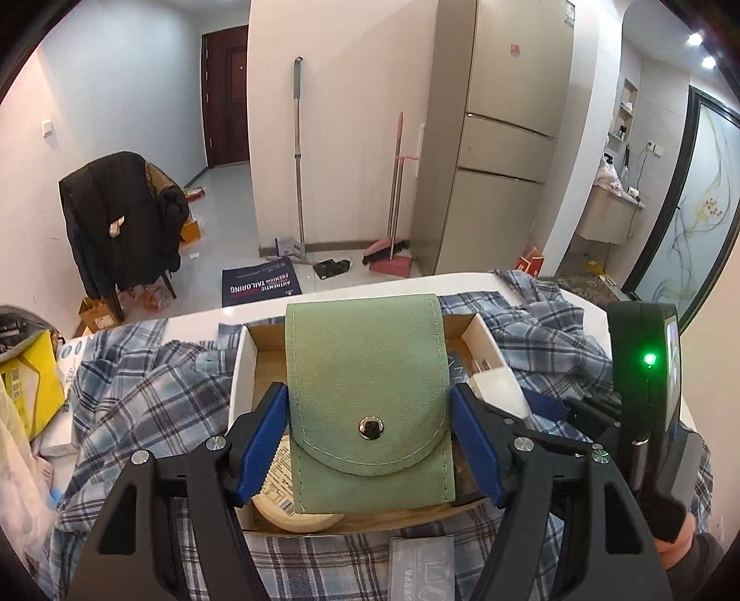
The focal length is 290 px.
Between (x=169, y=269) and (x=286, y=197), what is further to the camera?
(x=286, y=197)

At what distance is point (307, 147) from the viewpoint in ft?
4.230

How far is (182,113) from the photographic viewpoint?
2.205 metres

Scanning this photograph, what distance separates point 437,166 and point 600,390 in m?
1.264

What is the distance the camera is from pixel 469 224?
1.250m

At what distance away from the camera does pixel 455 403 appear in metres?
0.105

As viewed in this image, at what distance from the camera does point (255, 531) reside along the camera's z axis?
0.138m

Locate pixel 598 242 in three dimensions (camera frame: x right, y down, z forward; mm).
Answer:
(2157, -653, 1982)

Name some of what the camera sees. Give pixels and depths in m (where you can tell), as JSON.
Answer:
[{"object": "small clear case", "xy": [421, 569]}, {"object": "green snap pouch", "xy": [368, 370], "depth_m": 0.115}, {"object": "black coat", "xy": [120, 217]}, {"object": "open cardboard box", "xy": [243, 365], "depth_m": 0.228}]

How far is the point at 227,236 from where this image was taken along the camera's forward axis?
6.145 ft

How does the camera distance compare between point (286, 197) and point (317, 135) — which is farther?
point (286, 197)

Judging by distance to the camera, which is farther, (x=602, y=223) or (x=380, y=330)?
(x=602, y=223)

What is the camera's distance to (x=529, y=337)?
0.300m

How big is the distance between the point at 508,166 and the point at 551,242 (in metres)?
0.711

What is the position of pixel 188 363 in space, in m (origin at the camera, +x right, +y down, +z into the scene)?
(-0.185, 0.052, 0.245)

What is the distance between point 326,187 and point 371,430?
1569mm

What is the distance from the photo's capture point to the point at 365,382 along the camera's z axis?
11.4 cm

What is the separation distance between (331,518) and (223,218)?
246.7 cm
